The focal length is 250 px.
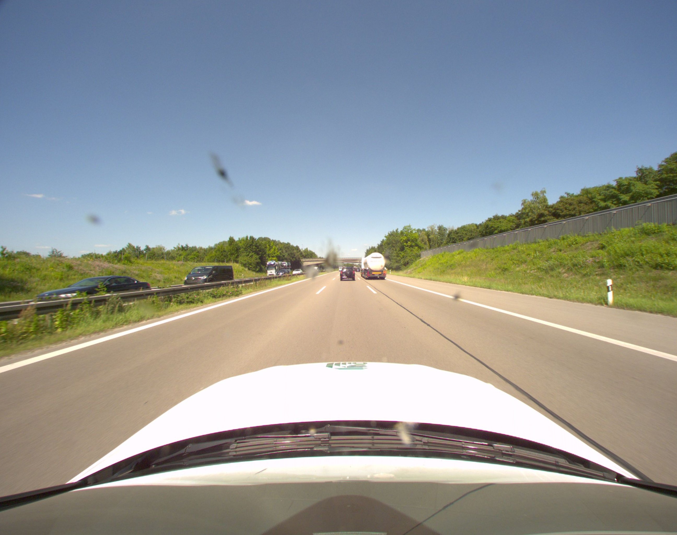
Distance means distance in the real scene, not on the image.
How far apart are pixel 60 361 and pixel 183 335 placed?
1.92m

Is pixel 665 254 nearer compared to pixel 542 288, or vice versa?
pixel 665 254

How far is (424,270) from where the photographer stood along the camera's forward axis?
44579 millimetres

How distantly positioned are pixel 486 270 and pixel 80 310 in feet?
98.0

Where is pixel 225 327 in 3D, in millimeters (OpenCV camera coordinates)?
(-3122, 1612, 6714)

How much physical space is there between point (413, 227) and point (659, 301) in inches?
2380

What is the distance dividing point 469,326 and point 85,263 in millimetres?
43300

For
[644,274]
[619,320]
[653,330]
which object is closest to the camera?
[653,330]

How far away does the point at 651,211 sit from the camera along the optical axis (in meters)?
15.7

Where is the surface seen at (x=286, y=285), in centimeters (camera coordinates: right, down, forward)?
(-520, 175, 2344)

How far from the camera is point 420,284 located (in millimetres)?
22847

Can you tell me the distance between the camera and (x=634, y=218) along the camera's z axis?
16661mm

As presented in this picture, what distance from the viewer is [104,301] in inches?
308

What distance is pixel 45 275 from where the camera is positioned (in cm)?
2581

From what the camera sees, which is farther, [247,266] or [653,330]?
[247,266]

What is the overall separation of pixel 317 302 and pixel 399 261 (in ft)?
195

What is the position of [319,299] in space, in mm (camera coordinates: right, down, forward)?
(-1118, 1599, 12150)

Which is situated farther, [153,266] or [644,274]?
[153,266]

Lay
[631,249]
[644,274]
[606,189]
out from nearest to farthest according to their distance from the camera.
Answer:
[644,274]
[631,249]
[606,189]

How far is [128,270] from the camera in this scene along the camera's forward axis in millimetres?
35984

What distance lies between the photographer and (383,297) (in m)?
13.0

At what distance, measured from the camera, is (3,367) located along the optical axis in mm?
4019

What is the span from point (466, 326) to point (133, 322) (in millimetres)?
9289
